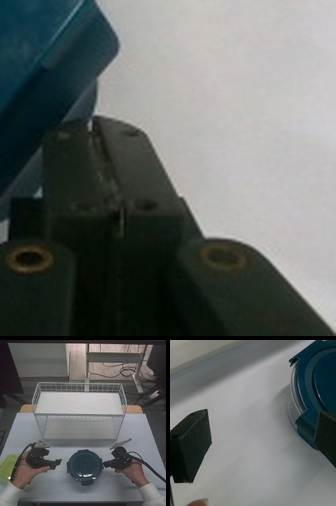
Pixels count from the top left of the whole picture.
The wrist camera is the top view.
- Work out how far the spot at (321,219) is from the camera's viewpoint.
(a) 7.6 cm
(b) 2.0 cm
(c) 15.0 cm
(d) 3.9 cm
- (c)
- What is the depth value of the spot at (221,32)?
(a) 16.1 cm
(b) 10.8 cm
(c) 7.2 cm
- (a)
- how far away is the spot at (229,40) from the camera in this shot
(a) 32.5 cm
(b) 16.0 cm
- (b)
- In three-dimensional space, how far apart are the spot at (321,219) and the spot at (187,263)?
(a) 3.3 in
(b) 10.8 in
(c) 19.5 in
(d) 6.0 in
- (a)
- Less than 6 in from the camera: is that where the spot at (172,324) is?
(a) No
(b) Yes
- (b)
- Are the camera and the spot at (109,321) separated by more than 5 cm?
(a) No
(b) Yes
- (b)
